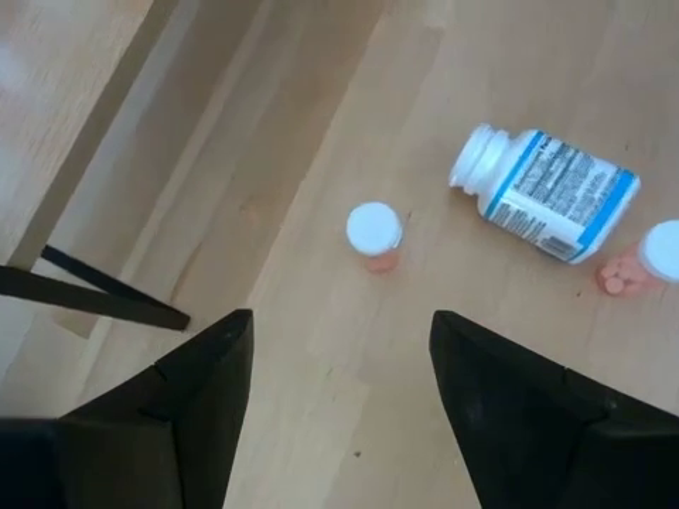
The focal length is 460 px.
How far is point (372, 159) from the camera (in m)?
0.298
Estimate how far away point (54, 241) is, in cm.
33.7
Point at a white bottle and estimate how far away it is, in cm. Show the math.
Position in the image: (556, 192)
Edges: (462, 149), (614, 225)
Size in the image = √((614 - 462)² + (225 - 149)²) = 170 px
Real size ≈ 8.2 cm
Distance = focal length × real size / size in the image = 460 × 8.2 / 170 = 22.2 cm
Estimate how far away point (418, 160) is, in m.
0.291
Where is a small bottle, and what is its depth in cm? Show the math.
Position in the image: (672, 256)
Edges: (649, 232), (663, 285)
Size in the image = √((663 - 649)² + (285 - 232)²) = 55 px
Real size ≈ 2.4 cm
Distance = focal length × real size / size in the image = 460 × 2.4 / 55 = 20.1 cm
